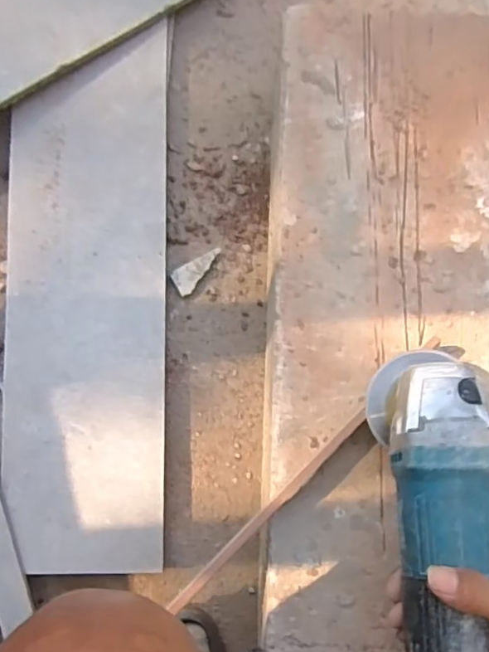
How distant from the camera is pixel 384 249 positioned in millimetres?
509

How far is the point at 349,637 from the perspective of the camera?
0.423m

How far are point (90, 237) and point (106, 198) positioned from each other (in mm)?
43

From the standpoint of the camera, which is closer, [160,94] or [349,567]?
[349,567]

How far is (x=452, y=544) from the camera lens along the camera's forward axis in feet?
1.097

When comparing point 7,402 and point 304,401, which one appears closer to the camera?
point 304,401

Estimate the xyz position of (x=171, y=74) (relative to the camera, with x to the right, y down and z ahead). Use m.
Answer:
(-0.080, -0.258, 0.656)

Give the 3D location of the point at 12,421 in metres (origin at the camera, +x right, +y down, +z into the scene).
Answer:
(-0.226, 0.097, 0.527)

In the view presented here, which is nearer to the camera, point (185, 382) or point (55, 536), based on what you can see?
point (55, 536)

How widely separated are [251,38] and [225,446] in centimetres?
44.3

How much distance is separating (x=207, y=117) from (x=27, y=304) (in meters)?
0.278

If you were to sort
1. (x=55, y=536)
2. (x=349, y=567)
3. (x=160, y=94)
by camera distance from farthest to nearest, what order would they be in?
1. (x=160, y=94)
2. (x=55, y=536)
3. (x=349, y=567)

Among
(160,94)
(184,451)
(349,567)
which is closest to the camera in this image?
(349,567)

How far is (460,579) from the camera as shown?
313 millimetres

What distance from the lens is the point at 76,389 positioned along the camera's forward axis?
1.773 feet

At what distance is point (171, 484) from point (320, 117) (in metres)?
0.368

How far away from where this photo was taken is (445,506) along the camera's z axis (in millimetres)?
343

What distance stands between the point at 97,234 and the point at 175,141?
0.451 ft

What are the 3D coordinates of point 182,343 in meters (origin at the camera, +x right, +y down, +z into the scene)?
(-0.065, 0.023, 0.582)

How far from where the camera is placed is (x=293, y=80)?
1.792 feet

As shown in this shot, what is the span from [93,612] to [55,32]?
1.891 ft

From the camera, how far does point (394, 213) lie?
0.518 meters

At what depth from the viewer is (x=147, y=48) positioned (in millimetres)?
640
